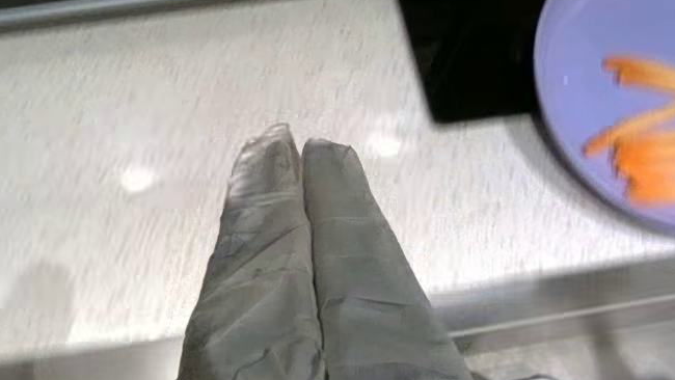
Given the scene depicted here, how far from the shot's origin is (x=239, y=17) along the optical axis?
18.10 inches

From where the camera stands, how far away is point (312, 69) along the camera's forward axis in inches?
17.78

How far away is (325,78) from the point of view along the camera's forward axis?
450 mm

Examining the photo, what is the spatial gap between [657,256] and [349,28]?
23.5 cm

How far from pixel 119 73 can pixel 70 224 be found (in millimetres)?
108

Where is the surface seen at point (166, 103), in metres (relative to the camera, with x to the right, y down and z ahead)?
(-0.111, -0.056, 0.430)

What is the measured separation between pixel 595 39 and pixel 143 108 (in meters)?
0.291

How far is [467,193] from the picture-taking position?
0.432 m

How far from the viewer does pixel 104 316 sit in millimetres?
378

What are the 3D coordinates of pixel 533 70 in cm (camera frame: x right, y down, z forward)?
(12.4, -7.8, 46.3)

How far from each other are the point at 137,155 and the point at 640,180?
0.304 m

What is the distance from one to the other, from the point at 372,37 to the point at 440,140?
8.5 cm

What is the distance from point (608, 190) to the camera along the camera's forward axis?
0.426 metres

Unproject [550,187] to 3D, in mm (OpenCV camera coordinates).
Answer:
(128, -1, 439)

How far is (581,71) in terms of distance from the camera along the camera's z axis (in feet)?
1.480

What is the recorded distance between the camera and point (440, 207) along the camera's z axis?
42.6 cm

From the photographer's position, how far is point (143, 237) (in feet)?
1.302

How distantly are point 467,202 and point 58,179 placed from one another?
0.830 feet
